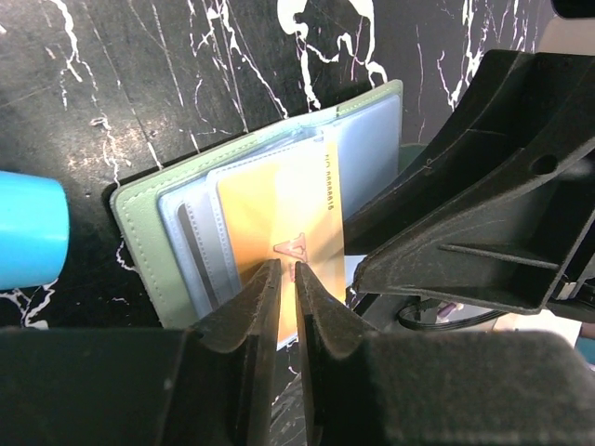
From where this photo was taken, how far away is the open card holder at pixel 139,231?
[A] 75 mm
[B] 266 mm
[C] 114 mm
[D] 174 mm
Answer:
C
How far away does the yellow credit card at pixel 279,201 sit from the point where this was shot?
[A] 143 mm
[B] 313 mm
Answer:
A
Does the end effector need a leftward or rightward shift to align with the open card holder at pixel 139,231?
[A] right
[B] left
Answer:
B
